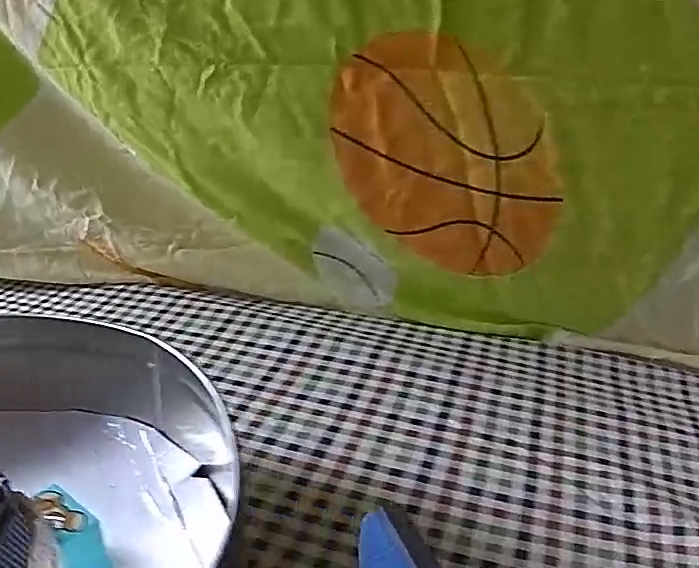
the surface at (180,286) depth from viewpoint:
492 mm
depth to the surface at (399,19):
358 mm
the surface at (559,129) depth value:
366 mm
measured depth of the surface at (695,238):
371 mm
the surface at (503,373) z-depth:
396 mm
